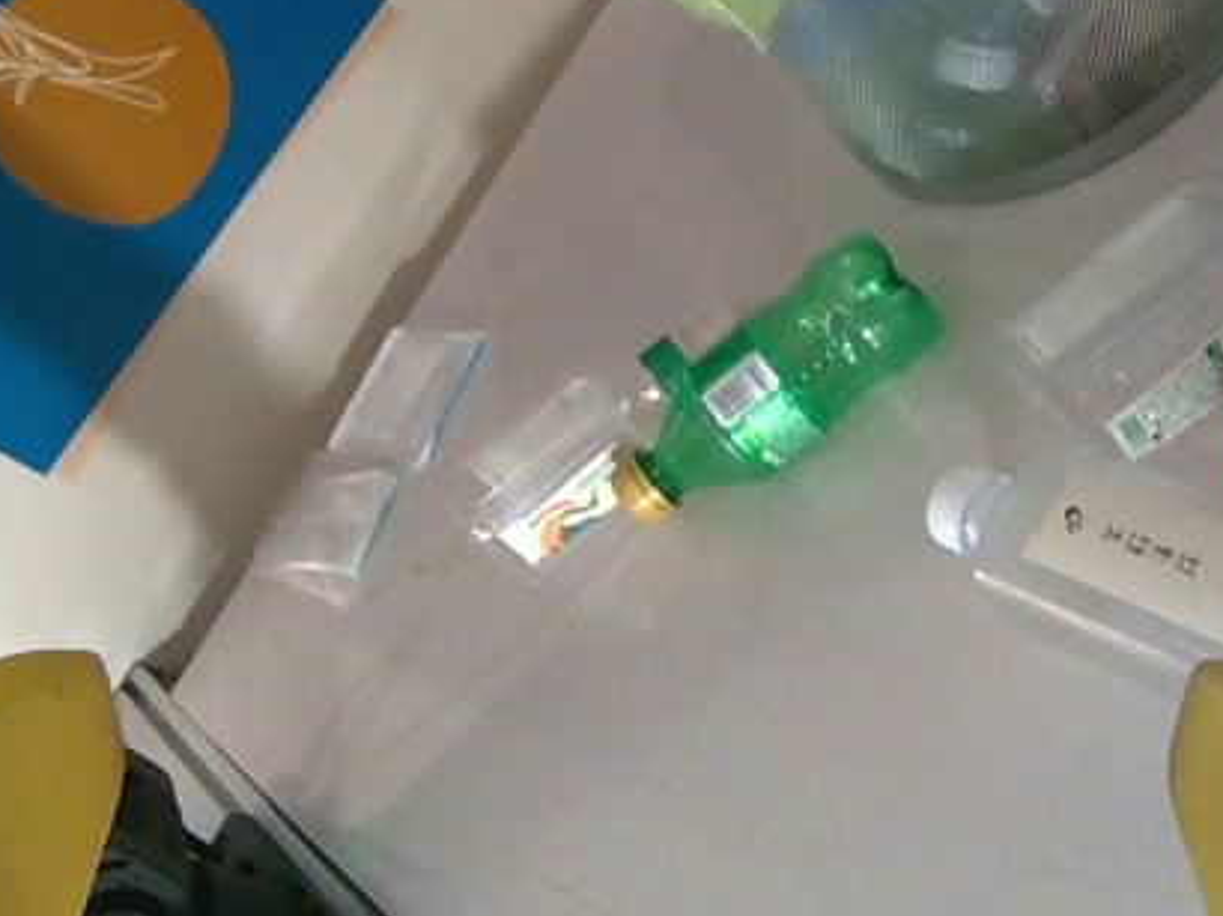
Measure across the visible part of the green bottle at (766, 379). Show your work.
Actual size ≈ 15.6 cm
Edges: (615, 463), (924, 293)
Size in the image = √((924 - 615)² + (463 - 293)²) = 353 px
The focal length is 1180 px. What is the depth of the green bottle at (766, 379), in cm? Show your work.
Depth = focal length × actual size / size in the image = 1180 × 15.6 / 353 = 52.1 cm
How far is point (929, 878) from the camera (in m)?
0.380
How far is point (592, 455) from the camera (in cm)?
54.5
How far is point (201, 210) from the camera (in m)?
0.804
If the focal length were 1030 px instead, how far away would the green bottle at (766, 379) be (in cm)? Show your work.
Depth = focal length × actual size / size in the image = 1030 × 15.6 / 353 = 45.5 cm
